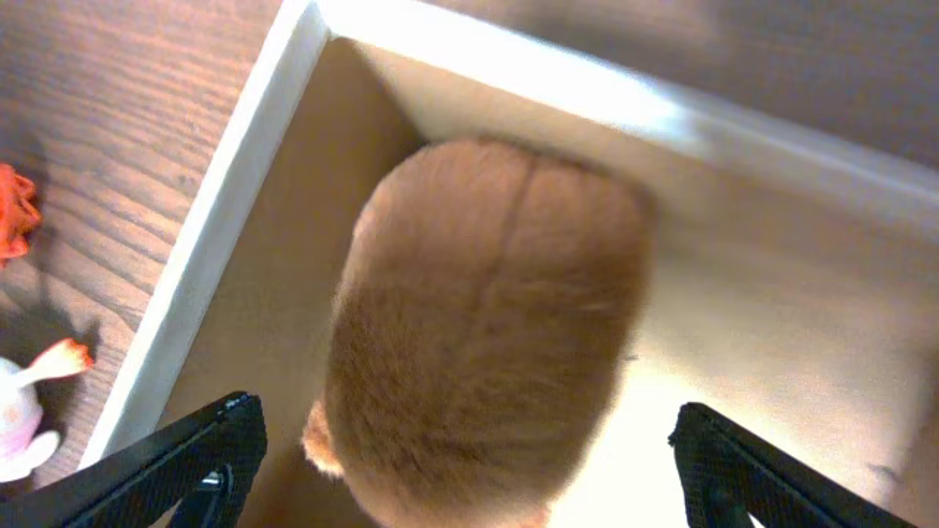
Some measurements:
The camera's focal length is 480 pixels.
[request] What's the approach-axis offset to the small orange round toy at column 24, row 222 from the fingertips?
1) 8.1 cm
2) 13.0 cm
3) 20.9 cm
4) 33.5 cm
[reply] 2
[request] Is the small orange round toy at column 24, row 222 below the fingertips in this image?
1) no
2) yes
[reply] 1
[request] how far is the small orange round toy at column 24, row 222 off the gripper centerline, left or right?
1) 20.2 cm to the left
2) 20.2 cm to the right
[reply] 1
